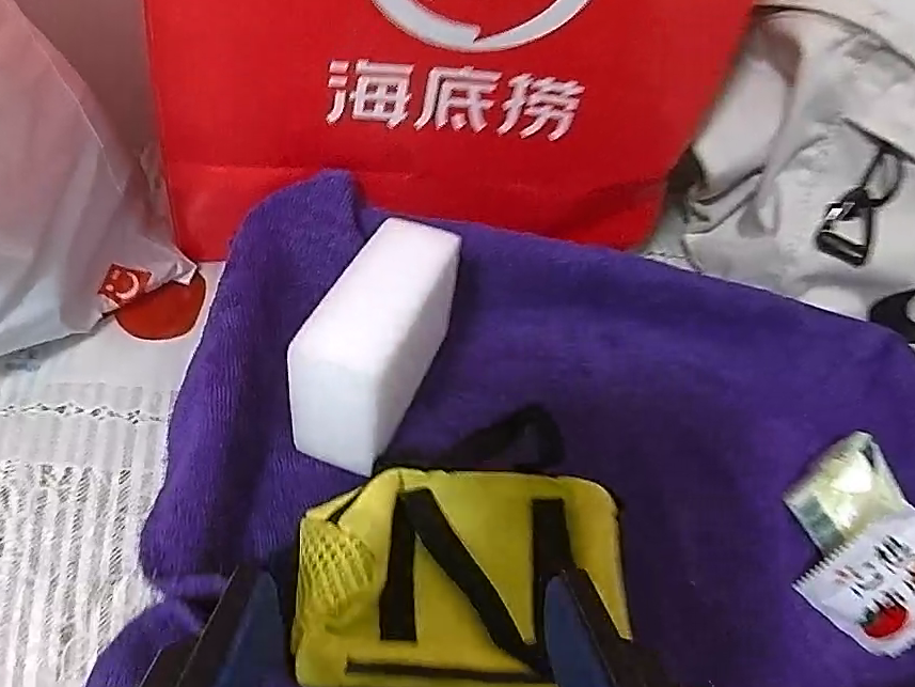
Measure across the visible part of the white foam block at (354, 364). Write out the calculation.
Physical size ~ 9.1 cm
Edge pixels: (308, 454), (427, 226)
Size in the image = sqrt((427 - 308)**2 + (454 - 226)**2) = 257 px
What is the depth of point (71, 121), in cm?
20.3
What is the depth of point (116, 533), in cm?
21.0
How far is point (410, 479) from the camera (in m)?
0.208
